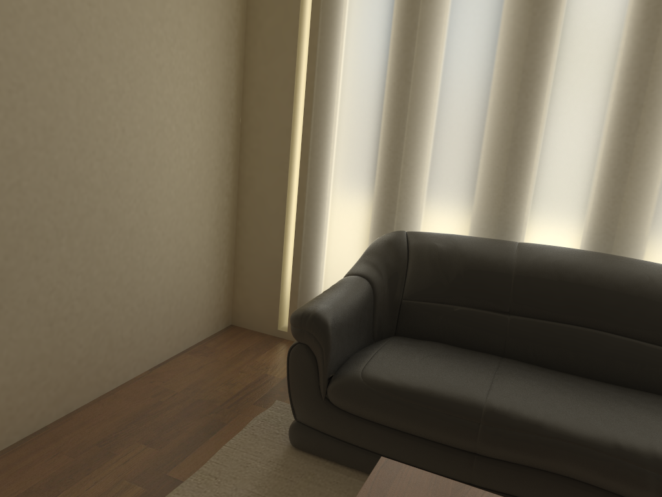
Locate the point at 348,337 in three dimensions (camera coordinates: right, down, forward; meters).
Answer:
(0.07, 0.38, 2.48)

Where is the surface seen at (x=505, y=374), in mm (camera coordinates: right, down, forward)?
(713, 512, 2337)

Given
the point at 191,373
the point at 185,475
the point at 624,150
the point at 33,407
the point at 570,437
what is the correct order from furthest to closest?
the point at 191,373
the point at 624,150
the point at 33,407
the point at 185,475
the point at 570,437

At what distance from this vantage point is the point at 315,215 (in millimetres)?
3384

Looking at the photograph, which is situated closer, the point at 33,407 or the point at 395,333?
the point at 33,407

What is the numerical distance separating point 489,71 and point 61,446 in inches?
102

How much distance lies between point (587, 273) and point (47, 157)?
2.30 metres

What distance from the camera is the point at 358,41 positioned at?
10.1 feet

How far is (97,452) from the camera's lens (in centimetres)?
237

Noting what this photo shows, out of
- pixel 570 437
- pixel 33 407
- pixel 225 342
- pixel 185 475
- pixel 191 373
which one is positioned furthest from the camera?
pixel 225 342

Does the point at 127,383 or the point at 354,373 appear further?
the point at 127,383

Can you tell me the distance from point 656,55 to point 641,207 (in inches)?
26.6

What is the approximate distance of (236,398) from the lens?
2.88m

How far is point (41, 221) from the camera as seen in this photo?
7.57 feet

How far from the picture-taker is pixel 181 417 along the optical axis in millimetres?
2673

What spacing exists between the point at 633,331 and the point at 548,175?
33.2 inches

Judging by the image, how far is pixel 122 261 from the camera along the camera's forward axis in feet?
9.08

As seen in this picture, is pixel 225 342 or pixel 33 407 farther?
pixel 225 342

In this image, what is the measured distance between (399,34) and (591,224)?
137cm

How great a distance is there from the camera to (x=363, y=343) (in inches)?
105

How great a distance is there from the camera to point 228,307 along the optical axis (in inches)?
147

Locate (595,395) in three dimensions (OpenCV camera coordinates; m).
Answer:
(1.03, 0.57, 2.24)

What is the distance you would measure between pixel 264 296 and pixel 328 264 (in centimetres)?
52
